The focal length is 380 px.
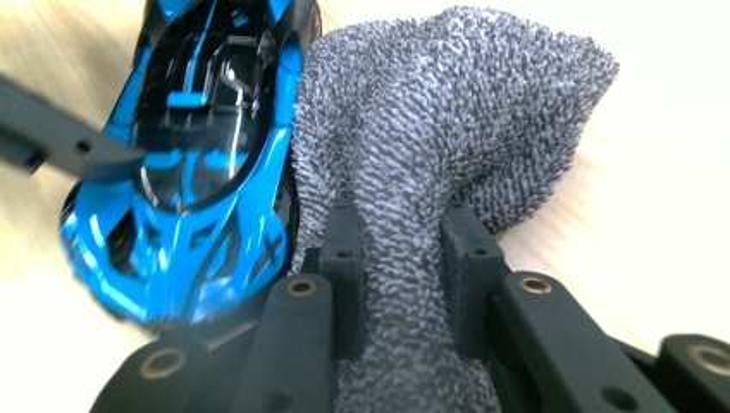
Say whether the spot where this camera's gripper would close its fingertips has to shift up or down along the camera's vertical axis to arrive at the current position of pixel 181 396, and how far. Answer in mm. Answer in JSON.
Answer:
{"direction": "down", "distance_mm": 17}

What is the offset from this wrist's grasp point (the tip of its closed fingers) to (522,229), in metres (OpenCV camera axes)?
(0.045, 0.002, 0.014)

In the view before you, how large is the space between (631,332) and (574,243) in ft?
0.100

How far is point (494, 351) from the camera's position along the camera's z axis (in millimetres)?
65

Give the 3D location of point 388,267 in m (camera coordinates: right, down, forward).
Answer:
(0.005, 0.012, 0.074)

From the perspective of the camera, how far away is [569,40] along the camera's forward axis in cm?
8.6

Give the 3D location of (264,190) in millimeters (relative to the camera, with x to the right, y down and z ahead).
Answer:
(-30, -5, 112)

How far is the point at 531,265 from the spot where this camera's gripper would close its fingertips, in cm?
4.8

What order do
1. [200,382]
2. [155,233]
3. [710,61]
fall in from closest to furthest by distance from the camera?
[200,382]
[155,233]
[710,61]

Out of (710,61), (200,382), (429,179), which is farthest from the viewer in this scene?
(710,61)

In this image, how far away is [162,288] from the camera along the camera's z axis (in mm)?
106

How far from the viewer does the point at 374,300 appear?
0.238 ft

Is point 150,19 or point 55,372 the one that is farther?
point 150,19

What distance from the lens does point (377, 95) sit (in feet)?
0.293

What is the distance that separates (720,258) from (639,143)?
4.7cm

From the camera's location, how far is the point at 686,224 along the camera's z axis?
0.126 m

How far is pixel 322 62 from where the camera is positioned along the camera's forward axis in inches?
3.95

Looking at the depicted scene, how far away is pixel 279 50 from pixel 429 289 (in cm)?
10.1

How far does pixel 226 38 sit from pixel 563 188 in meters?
0.129

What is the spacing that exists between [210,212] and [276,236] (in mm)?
25

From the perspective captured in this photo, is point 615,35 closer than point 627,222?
No

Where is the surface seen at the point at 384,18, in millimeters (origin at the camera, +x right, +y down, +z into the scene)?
(10, -88, 174)

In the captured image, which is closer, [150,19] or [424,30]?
[424,30]

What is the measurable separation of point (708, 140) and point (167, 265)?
194 mm

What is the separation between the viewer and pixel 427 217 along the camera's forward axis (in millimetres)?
78

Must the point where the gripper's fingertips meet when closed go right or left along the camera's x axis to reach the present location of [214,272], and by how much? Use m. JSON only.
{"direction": "left", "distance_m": 0.051}

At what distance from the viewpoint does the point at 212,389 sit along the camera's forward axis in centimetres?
5.1
